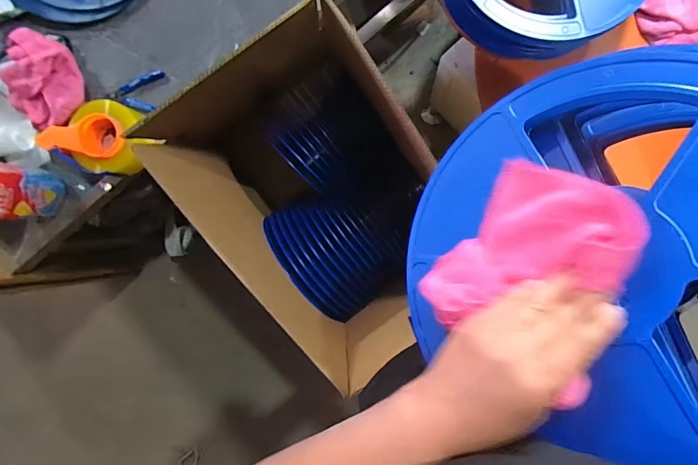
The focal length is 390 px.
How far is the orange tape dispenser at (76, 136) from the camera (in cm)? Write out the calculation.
Endpoints: (36, 140), (126, 140)
Physical span ≈ 16.4 cm
Span in the image = 126 - 36 = 90 px
Distance from the camera = focal length * physical span / span in the image = 390 * 16.4 / 90 = 71.1 cm
